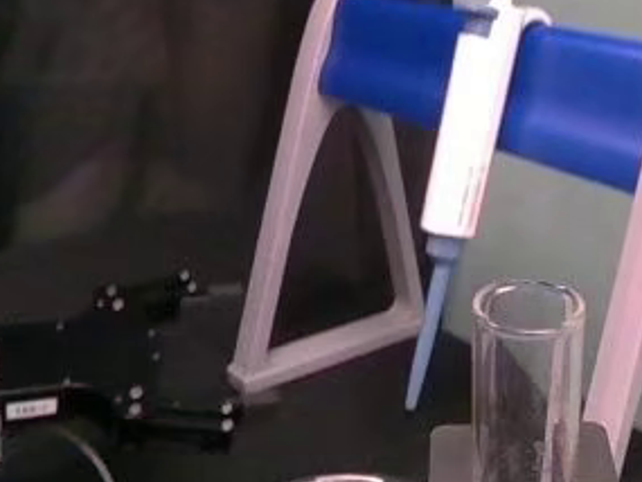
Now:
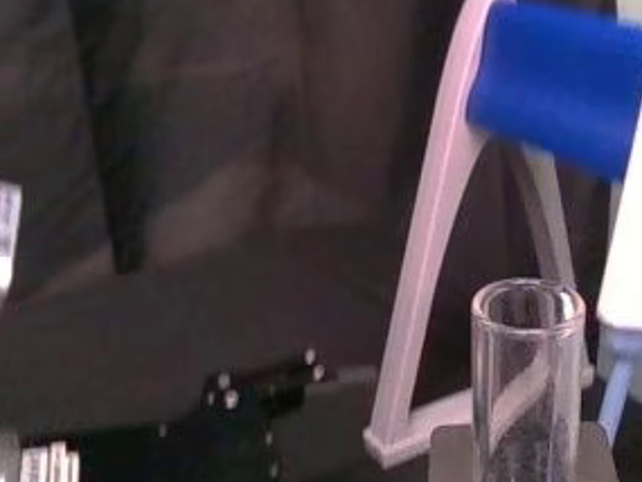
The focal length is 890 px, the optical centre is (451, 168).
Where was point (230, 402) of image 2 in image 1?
[117, 306]
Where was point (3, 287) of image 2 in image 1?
out of view
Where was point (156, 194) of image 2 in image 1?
[24, 179]
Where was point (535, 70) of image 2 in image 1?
[374, 47]
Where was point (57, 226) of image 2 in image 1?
out of view
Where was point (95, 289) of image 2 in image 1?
out of view
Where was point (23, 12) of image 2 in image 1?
out of view
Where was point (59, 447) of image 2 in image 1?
out of view
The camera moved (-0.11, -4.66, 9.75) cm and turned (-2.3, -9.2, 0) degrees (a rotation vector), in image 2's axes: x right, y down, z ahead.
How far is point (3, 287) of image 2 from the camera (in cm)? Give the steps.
Match in image 1: out of view, so can't triangulate
Depth ≈ 24.3 cm
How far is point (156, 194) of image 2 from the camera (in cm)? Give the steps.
Match in image 1: (24, 179)
Lens distortion: small
Corrected for the turn = (24, 179) rotated by (2.3, 9.2, 0) degrees = (188, 144)
Disparity in y = 144 − 194 = -50 px
Pixels from centre = 144 − 168 = -24 px
Depth = (focal length × move down − pixels from centre × move ahead) ÷ disparity = (890 × (-4.66) − (-24) × 9.75) ÷ (-50) = (-4147.4 − (-234)) ÷ (-50) = -3913.4 ÷ (-50) = 78.3 cm
